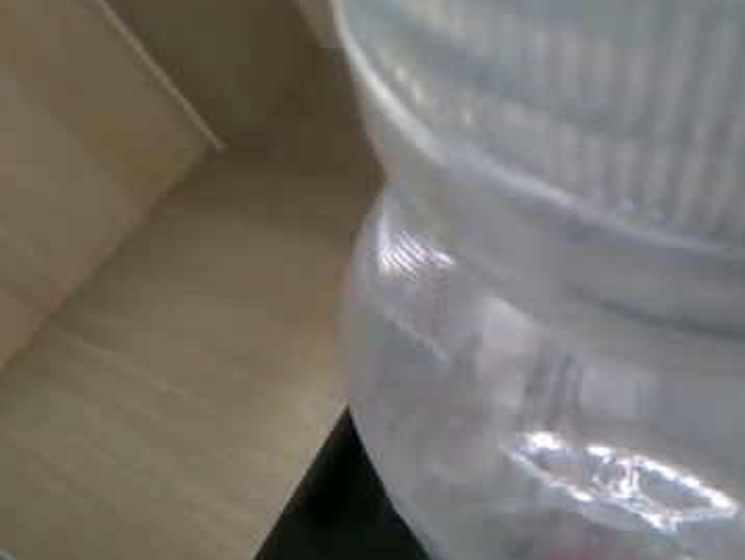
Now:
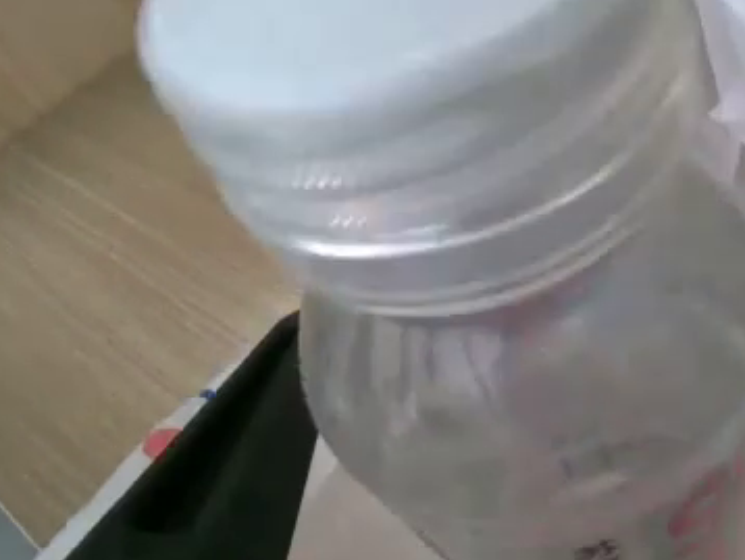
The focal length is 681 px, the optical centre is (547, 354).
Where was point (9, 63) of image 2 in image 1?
[41, 260]
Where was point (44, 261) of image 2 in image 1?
[98, 427]
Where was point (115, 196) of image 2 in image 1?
[147, 364]
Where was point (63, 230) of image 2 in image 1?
[109, 398]
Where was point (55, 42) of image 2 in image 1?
[75, 235]
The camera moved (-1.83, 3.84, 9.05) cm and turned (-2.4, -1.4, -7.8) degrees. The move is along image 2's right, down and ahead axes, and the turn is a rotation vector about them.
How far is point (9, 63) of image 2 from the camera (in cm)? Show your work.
Same point in image 1: (41, 260)
Lens distortion: too large to triangulate
Depth by eye ≈ 41.1 cm
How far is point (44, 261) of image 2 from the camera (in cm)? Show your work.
Same point in image 1: (98, 427)
Lens distortion: small
Corrected for the turn = (98, 427) rotated by (2.4, 1.4, 7.8) degrees = (119, 338)
Parallax in y = 338 - 261 = 77 px
Pixels from centre = 338 - 354 = -16 px
Depth = (focal length * move down - pixels from centre * move ahead) / parallax = (681 * 3.84 - (-16) * 9.05) / 77 = (2615.04 - (-144.8)) / 77 = 2759.84 / 77 = 35.8 cm
